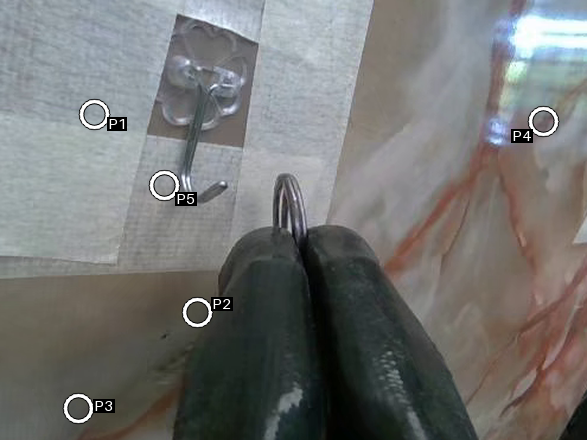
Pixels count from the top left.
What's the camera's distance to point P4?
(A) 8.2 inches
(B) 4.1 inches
(A) 8.2 inches
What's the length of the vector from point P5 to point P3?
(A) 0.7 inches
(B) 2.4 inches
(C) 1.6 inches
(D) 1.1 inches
(B) 2.4 inches
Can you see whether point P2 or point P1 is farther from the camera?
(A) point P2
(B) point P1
(A) point P2
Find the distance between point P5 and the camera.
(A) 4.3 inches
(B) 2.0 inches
(A) 4.3 inches
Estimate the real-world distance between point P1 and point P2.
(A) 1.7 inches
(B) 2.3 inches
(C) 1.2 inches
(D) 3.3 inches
(B) 2.3 inches
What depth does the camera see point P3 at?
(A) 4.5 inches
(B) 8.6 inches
(A) 4.5 inches
